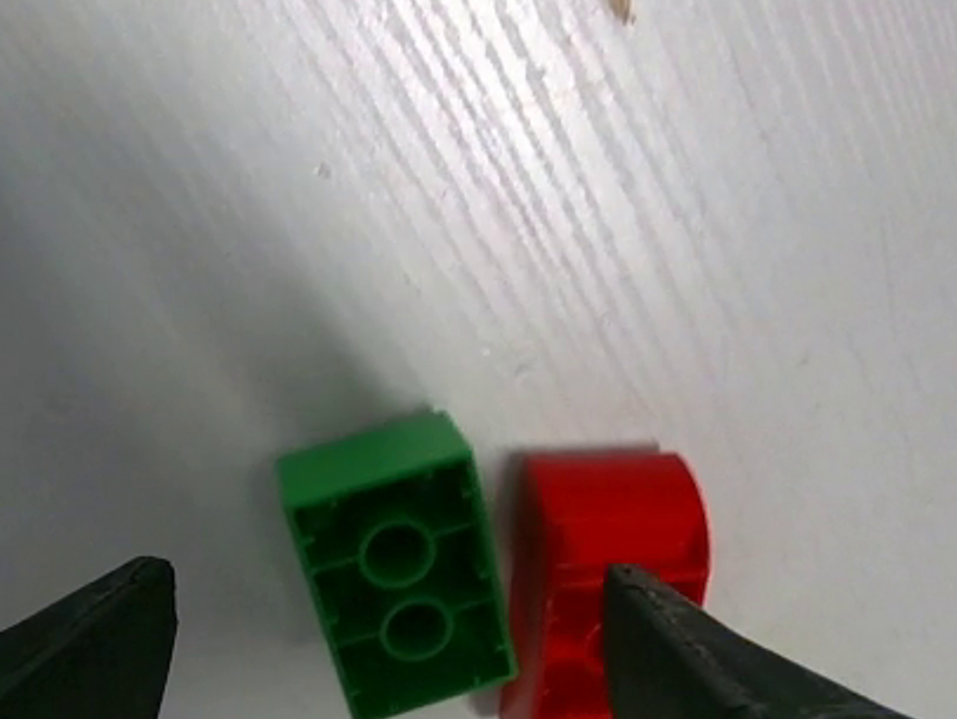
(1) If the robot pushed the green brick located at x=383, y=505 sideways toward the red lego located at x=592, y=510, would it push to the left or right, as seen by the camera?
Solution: Right
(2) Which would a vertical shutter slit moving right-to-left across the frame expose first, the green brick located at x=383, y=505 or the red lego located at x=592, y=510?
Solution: The red lego
